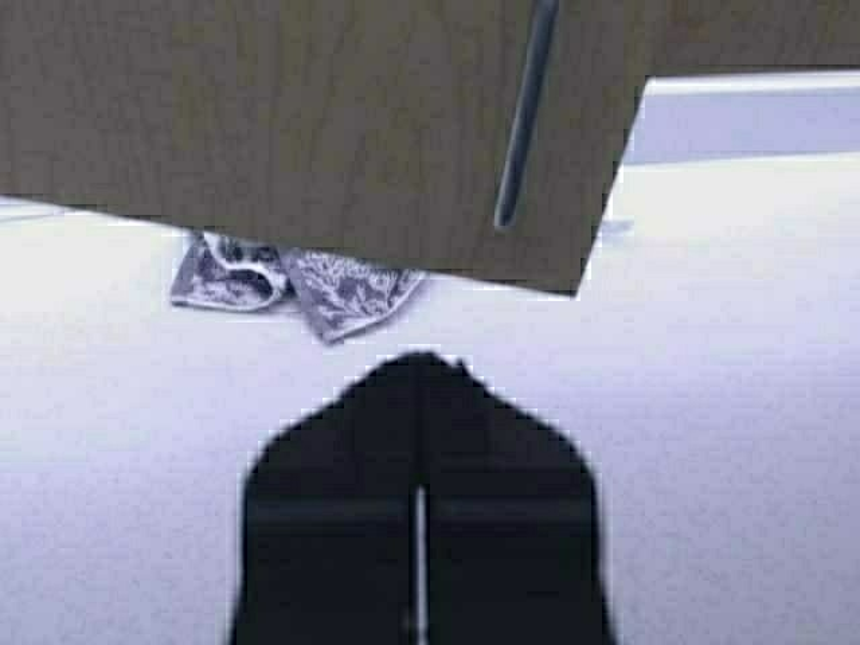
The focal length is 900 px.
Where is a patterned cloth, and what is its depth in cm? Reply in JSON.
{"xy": [344, 296], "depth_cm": 73.1}
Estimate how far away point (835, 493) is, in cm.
67.2
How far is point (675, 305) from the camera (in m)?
0.794
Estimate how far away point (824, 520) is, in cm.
65.4
